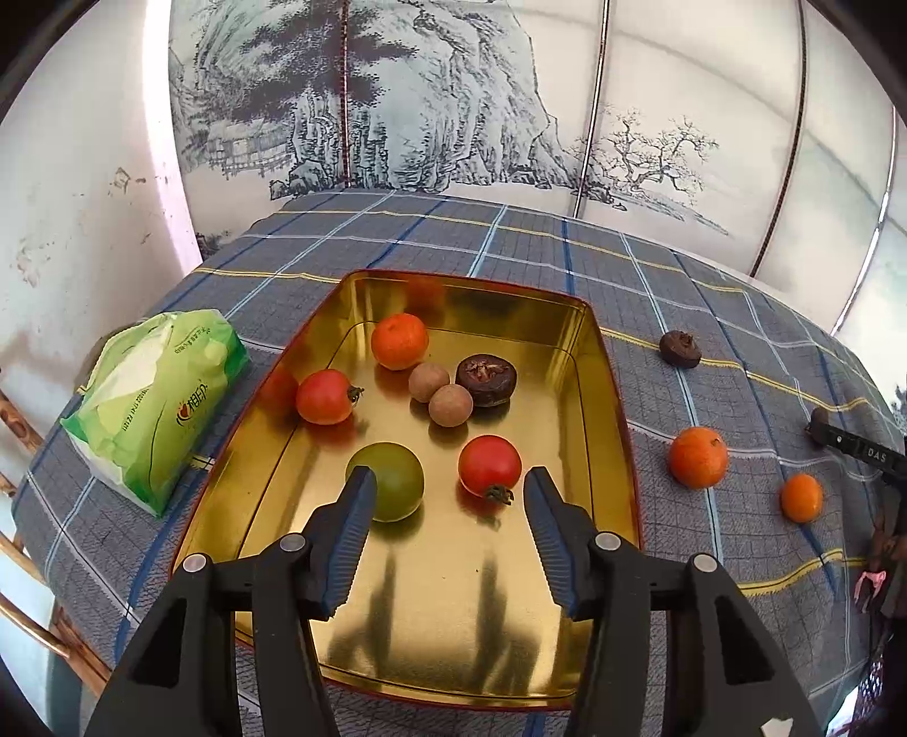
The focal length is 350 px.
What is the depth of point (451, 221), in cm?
46.0
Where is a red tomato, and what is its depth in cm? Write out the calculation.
Location: (489, 466)
Opposite edges: (481, 497), (497, 436)
Size in the image = √((497 − 481)² + (497 − 436)²) = 63 px
Actual size ≈ 3.0 cm
Distance from the camera = focal length × actual size ÷ size in the image = 350 × 3.0 ÷ 63 = 16.7 cm
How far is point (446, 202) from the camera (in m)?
0.539
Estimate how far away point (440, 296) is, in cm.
24.7
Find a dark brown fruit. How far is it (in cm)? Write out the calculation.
Location: (489, 377)
Opposite edges: (455, 380), (516, 380)
Size in the image = 516 − 455 = 61 px
Actual size ≈ 3.7 cm
Distance from the camera = focal length × actual size ÷ size in the image = 350 × 3.7 ÷ 61 = 21.2 cm
